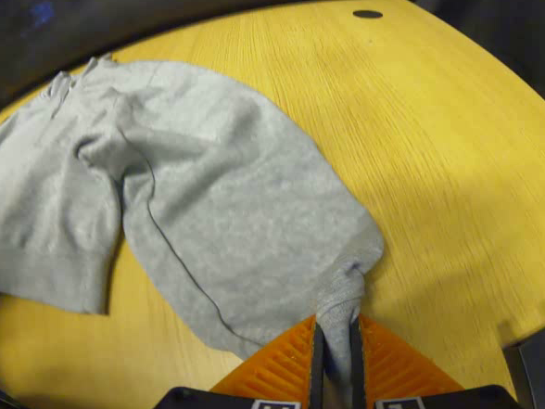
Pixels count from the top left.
<question>depth of the yellow wooden table at pixel x=480, y=159
Give it in cm.</question>
<answer>20.9 centimetres.</answer>
<question>What distance separates the yellow wooden table at pixel x=480, y=159 from pixel x=420, y=294, in cm?</question>
<answer>14.7 centimetres.</answer>
<question>Please give distance of pixel x=531, y=107 from the grey sweatshirt at pixel x=109, y=159. Give it in cm.</question>
<answer>44.5 centimetres.</answer>
<question>How far is pixel x=462, y=350 located from pixel x=280, y=397, in cm?</question>
<answer>13.3 centimetres.</answer>
<question>Does pixel x=452, y=335 sit beyond the 30 centimetres mark from the camera?</question>
<answer>Nope.</answer>
<question>If you measured straight from pixel x=512, y=206 to pixel x=452, y=335 with a ruler, what would you get, in cm?</question>
<answer>12.6 centimetres.</answer>
<question>What's the z-distance of pixel x=280, y=397 from the camera, in cm?</question>
<answer>7.5 centimetres.</answer>
<question>Work out whether the grey sweatshirt at pixel x=109, y=159 or pixel x=512, y=206 is the more distant one.</question>
<answer>The grey sweatshirt at pixel x=109, y=159.</answer>
